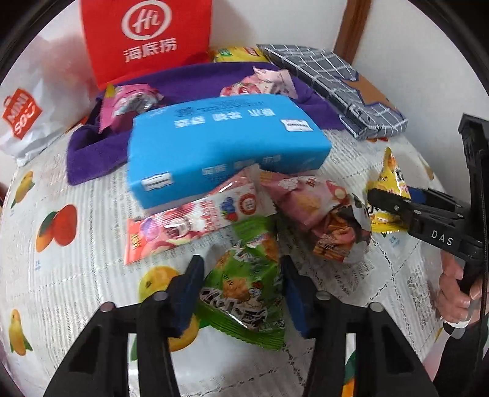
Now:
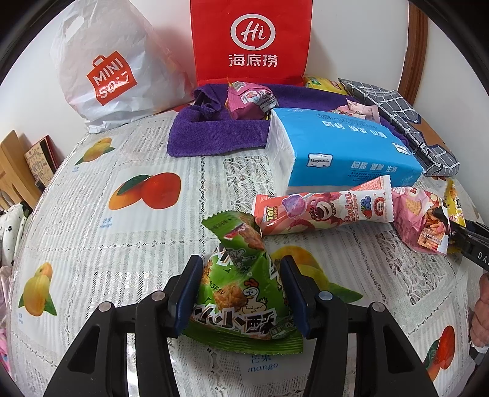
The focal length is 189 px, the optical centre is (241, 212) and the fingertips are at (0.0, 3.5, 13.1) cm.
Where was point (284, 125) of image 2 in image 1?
[130, 144]
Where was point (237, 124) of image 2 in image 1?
[109, 142]
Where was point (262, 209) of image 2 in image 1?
[129, 236]
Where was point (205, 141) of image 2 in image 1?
[90, 165]
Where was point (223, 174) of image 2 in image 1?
[107, 197]
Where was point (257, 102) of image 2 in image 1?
[128, 110]
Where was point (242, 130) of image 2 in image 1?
[116, 146]
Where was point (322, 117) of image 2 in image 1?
[182, 113]
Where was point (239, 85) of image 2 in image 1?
[119, 91]
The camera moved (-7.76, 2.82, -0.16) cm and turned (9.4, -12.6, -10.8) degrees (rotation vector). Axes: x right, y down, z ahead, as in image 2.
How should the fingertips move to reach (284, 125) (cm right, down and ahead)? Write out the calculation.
Match in image 1: (130, 144)
Lens distortion: too large to triangulate
Depth ≈ 13.6 cm
Right of the camera ≈ 3.4 cm
Down from the camera ≈ -6.9 cm
From the fingertips = (right, down, depth) - fingertips = (3.4, -6.9, 13.6) - (0.0, 3.5, 13.1) = (3.4, -10.4, 0.5) cm
Between the fingers? no
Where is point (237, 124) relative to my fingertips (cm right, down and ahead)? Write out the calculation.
Match in image 1: (109, 142)
Lens distortion: too large to triangulate
Depth ≈ 18.3 cm
Right of the camera ≈ -0.4 cm
Down from the camera ≈ -9.2 cm
From the fingertips = (right, down, depth) - fingertips = (-0.4, -9.2, 18.3) - (0.0, 3.5, 13.1) = (-0.4, -12.7, 5.2) cm
Between the fingers? no
